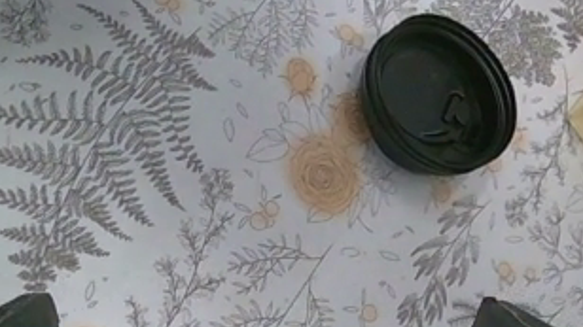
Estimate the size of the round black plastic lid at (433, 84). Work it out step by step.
Actual span ≈ 9.2 cm
Endpoints: (413, 17), (460, 172)
Span in pixels = √((460 − 413)² + (172 − 17)²) = 162 px
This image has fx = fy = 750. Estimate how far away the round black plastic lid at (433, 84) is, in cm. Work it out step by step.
Distance from the camera = focal length × actual span / span in pixels = 750 × 9.2 / 162 = 42.6 cm
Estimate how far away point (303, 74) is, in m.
0.408
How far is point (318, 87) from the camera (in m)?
0.410
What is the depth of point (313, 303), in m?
0.379
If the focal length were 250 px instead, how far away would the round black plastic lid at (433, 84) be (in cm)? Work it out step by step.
Distance from the camera = focal length × actual span / span in pixels = 250 × 9.2 / 162 = 14.2 cm
